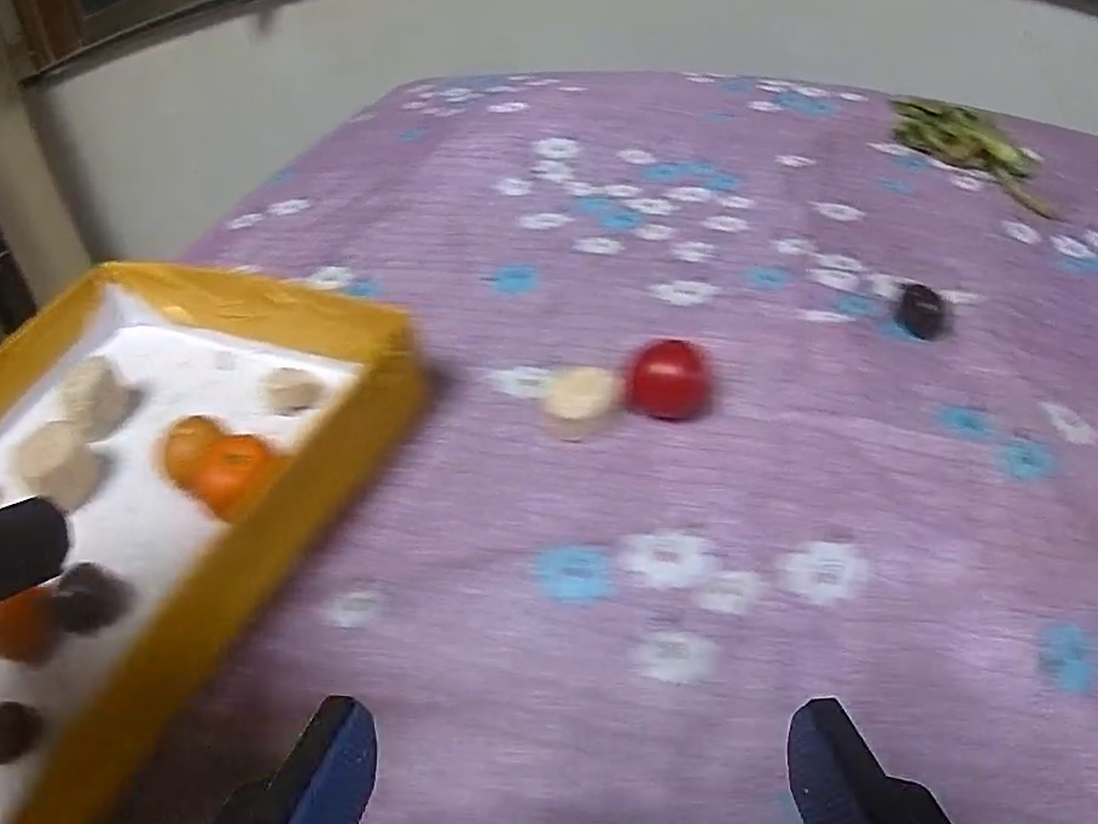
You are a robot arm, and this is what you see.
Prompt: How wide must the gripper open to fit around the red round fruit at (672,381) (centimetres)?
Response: 3.0 cm.

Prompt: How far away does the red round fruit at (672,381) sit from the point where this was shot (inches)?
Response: 10.2 in.

